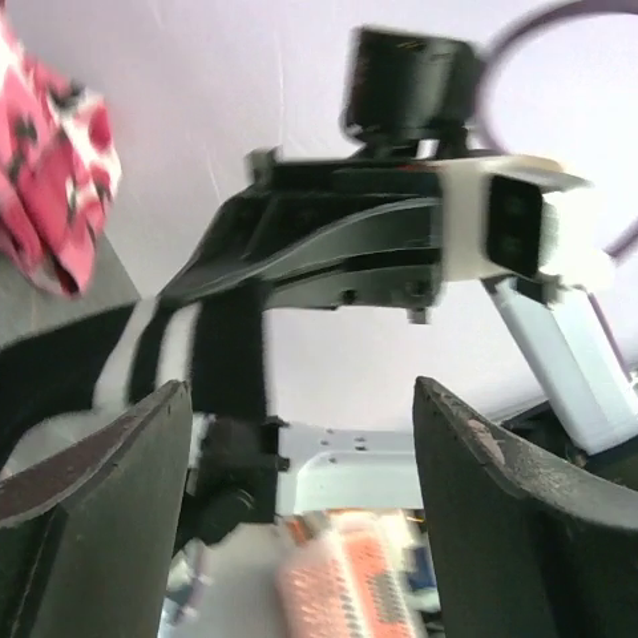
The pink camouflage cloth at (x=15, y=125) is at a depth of 44.8 centimetres.
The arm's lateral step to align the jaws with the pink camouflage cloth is 22.6 centimetres left.
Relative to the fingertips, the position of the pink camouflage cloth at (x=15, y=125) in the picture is higher.
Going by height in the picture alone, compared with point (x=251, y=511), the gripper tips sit higher.
